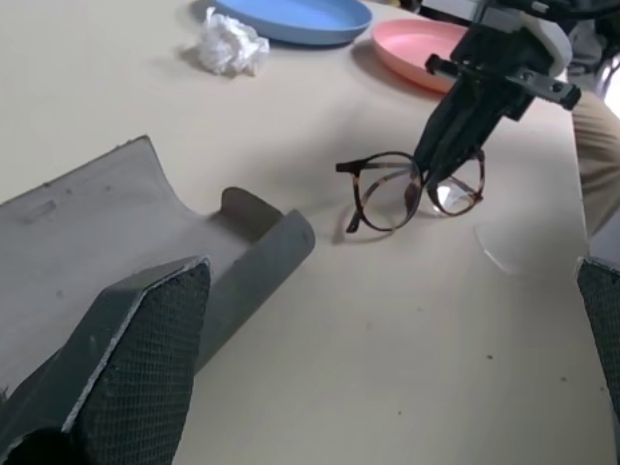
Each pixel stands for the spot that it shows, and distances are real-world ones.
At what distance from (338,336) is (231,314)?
0.173 ft

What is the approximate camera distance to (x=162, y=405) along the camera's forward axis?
79 mm

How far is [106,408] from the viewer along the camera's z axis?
0.210 ft

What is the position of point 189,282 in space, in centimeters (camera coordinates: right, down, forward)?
(-2.1, 0.9, 9.4)

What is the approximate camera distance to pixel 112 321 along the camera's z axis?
7.1 cm

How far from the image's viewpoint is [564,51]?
0.896ft

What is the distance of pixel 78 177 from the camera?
28.4 centimetres

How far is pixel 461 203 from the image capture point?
35.5 cm

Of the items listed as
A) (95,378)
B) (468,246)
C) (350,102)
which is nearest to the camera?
(95,378)

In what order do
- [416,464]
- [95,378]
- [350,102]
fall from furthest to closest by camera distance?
[350,102] > [416,464] > [95,378]

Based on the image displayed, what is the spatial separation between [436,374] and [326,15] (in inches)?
20.65

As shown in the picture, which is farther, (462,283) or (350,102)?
(350,102)

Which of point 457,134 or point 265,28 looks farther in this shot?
point 265,28

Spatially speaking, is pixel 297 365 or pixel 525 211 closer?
pixel 297 365

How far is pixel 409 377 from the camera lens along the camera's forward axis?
23.8 centimetres

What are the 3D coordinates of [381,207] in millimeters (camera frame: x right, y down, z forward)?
(46, -16, 339)

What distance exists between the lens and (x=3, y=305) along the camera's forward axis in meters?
0.236

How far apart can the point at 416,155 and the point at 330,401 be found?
17.3 cm

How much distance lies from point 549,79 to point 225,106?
245 millimetres

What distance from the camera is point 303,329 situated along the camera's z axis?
0.825ft

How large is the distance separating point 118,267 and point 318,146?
180mm

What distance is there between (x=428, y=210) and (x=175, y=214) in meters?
0.159

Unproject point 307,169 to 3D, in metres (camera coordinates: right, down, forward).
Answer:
(-0.001, -0.043, 0.363)
